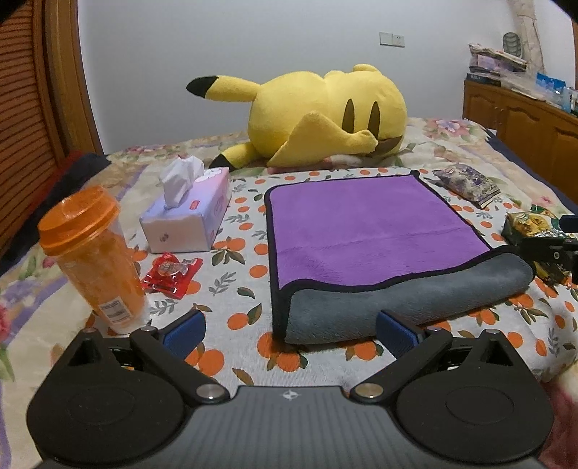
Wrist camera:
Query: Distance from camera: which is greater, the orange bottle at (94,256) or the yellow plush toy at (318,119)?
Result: the yellow plush toy
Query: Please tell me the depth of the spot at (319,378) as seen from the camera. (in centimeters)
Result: 19.4 centimeters
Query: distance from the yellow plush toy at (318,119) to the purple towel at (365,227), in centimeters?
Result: 24.9 centimeters
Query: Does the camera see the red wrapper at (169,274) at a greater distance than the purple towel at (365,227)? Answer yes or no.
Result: no
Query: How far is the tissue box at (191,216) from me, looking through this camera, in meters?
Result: 0.304 meters
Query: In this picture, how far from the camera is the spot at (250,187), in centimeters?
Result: 48.1 centimeters
